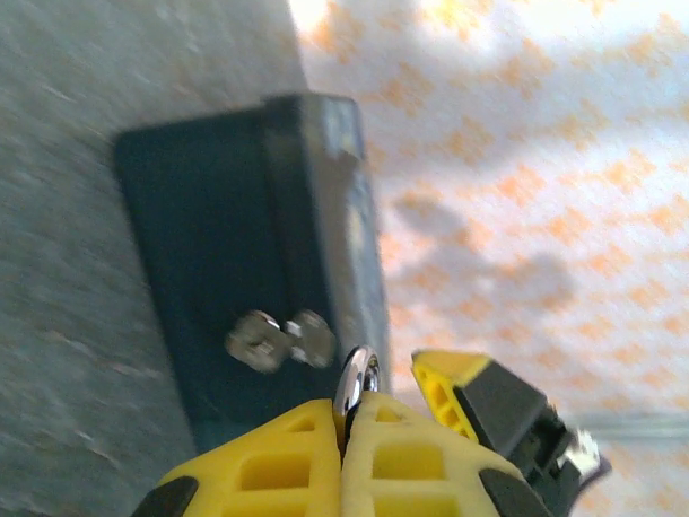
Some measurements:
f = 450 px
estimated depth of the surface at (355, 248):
187mm
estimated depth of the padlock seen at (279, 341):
162mm
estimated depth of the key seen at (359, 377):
92mm
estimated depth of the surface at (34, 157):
129mm
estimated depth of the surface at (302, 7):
433mm
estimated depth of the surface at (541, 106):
483mm
